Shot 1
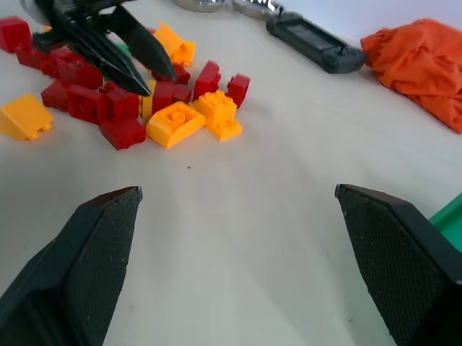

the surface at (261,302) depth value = 196 millimeters
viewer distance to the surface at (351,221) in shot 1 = 92 millimeters
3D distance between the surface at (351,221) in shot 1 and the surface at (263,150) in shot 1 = 225 millimeters
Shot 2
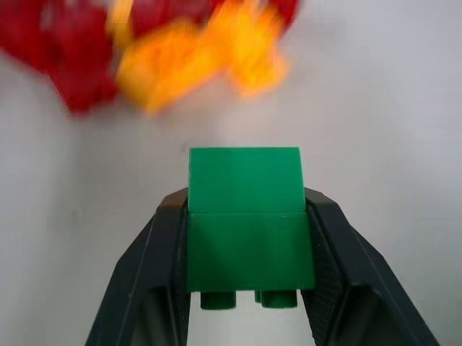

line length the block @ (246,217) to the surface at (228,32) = 140 millimeters
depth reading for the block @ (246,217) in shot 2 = 76 millimeters
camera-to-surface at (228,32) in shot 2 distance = 175 millimeters
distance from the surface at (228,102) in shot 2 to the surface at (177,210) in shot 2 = 130 millimeters
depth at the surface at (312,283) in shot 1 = 214 millimeters
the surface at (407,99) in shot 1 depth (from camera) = 505 millimeters
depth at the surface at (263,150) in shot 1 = 314 millimeters
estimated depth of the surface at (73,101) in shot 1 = 264 millimeters
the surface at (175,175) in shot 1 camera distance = 262 millimeters
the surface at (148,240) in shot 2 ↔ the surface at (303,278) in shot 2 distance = 40 millimeters
